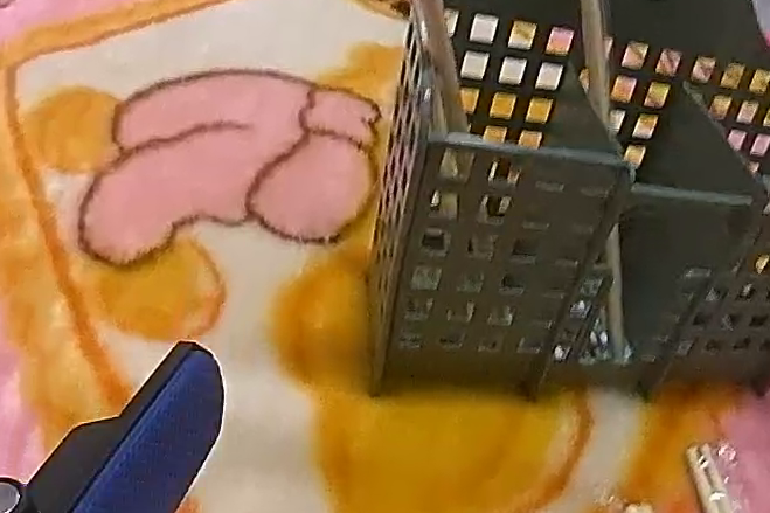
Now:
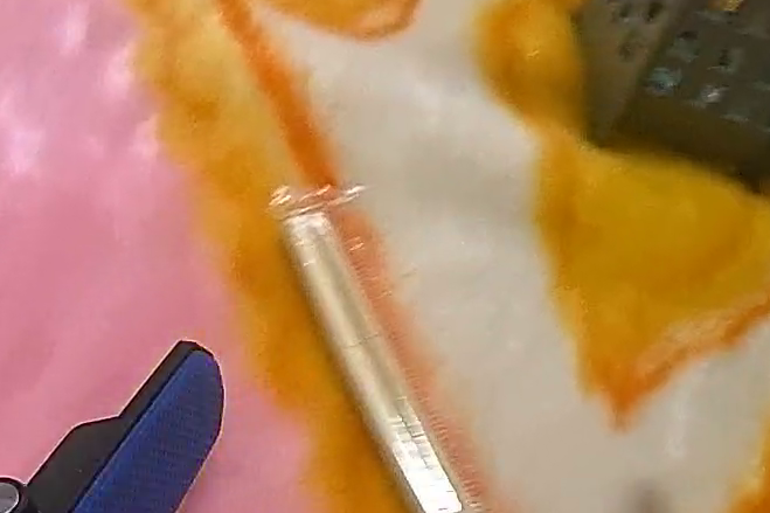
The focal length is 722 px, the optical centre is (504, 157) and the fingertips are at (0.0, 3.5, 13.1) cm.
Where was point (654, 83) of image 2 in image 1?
[403, 340]
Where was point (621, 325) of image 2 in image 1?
out of view
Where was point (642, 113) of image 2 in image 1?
[402, 364]
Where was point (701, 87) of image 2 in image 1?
[444, 334]
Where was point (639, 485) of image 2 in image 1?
out of view
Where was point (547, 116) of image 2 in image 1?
[328, 379]
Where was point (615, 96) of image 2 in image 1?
[379, 353]
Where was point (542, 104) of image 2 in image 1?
[325, 369]
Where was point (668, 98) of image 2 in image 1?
[420, 349]
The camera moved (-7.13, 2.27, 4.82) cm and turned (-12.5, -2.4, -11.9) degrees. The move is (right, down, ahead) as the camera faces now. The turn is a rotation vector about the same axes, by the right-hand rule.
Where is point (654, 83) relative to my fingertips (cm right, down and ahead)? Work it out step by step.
In image 1: (403, 340)
Lens distortion: small
With the camera's turn undone = (403, 340) rotated by (12.5, 2.4, 11.9) degrees = (418, 159)
Disparity in x = 418 − 654 = -236 px
Pixels from centre = 418 − 504 = -86 px
Depth = (focal length × move right − pixels from centre × move ahead) ÷ disparity = (722 × (-7.13) − (-86) × 4.82) ÷ (-236) = (-5147.86 − (-414.52)) ÷ (-236) = -4733.34 ÷ (-236) = 20.1 cm
Right of the camera = (x − centre x) × depth ÷ focal length = (654 − 504) × 20.1 ÷ 722 = 4.2 cm
Down from the camera = (y − centre y) × depth ÷ focal length = (83 − 157) × 20.1 ÷ 722 = -2.1 cm
Offset = (right, down, depth) − fingertips = (4.2, -2.1, 20.1) − (0.0, 3.5, 13.1) = (4.2, -5.6, 7.0) cm
Would closing now pinch that exact spot? no
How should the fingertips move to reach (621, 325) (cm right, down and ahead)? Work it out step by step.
In image 1: out of view, so can't triangulate
Estimated depth ≈ 16.7 cm
Right of the camera = (x − centre x) × depth ÷ focal length = (621 − 504) × 16.7 ÷ 722 = 2.7 cm
Down from the camera = (y − centre y) × depth ÷ focal length = (325 − 157) × 16.7 ÷ 722 = 3.9 cm
Offset = (right, down, depth) − fingertips = (2.7, 3.9, 16.7) − (0.0, 3.5, 13.1) = (2.7, 0.4, 3.6) cm
Would closing now pinch that exact spot? no
